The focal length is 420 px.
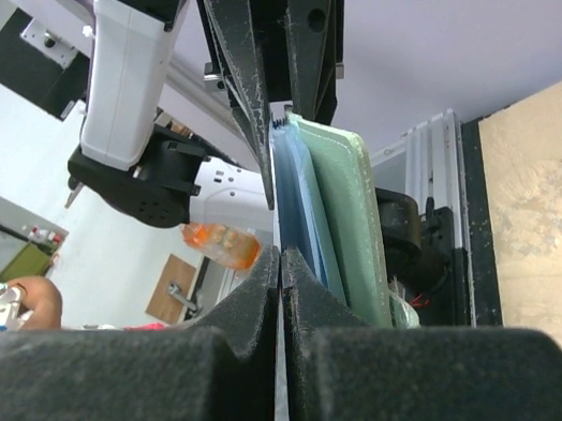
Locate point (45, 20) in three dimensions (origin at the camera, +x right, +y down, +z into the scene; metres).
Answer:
(-0.518, -0.418, 0.915)

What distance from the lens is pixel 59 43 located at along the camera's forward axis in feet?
3.420

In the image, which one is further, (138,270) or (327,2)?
(138,270)

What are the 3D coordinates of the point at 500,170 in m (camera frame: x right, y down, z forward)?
(0.295, -0.053, 0.561)

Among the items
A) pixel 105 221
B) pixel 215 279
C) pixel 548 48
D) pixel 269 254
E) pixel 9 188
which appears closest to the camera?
pixel 269 254

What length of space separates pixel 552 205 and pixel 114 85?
0.480m

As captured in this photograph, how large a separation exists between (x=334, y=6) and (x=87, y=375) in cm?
20.6

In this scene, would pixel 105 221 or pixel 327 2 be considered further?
pixel 105 221

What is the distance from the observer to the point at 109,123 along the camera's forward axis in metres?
0.378

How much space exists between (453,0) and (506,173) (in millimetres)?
238

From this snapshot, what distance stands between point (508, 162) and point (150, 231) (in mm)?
2576

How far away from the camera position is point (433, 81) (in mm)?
650

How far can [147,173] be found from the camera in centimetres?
43.5

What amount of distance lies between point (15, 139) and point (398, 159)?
2.531 m

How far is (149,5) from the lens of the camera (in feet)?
0.931

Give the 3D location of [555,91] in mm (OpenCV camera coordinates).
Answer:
(371, -161, 560)

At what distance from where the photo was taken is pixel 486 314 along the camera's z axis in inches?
18.67

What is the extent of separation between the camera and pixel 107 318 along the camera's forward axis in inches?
99.00

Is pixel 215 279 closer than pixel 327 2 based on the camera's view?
No

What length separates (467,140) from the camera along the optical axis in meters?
0.641

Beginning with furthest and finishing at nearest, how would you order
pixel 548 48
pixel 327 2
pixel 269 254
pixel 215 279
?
pixel 215 279 → pixel 548 48 → pixel 327 2 → pixel 269 254

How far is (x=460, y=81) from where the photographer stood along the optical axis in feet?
2.100

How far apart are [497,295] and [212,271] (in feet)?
8.434
